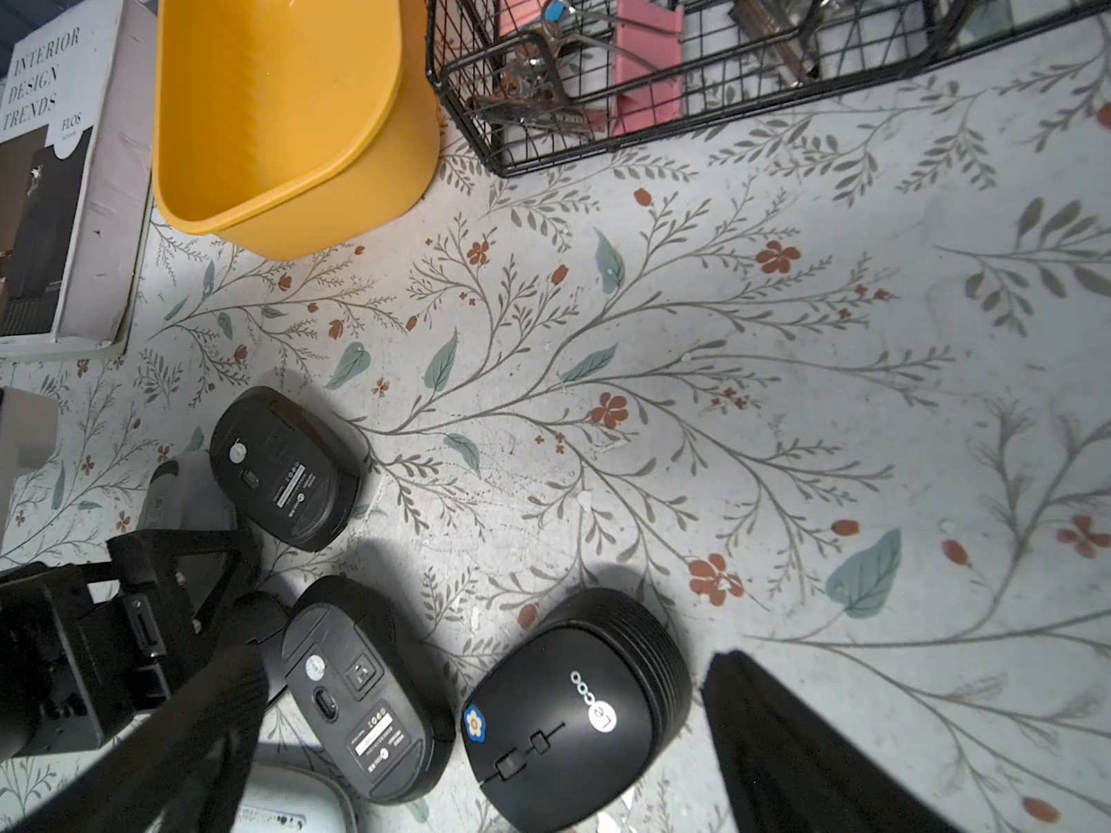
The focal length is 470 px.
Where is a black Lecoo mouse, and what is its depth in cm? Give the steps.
Location: (570, 706)
Edge pixels: (487, 799), (664, 627)
Span in pixels = √((664 − 487)² + (799 − 627)²) = 247 px
Physical span ≈ 9.9 cm
Depth = focal length × physical span ÷ span in pixels = 470 × 9.9 ÷ 247 = 18.8 cm
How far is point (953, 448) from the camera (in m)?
0.17
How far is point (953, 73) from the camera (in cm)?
18.6
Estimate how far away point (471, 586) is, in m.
0.23
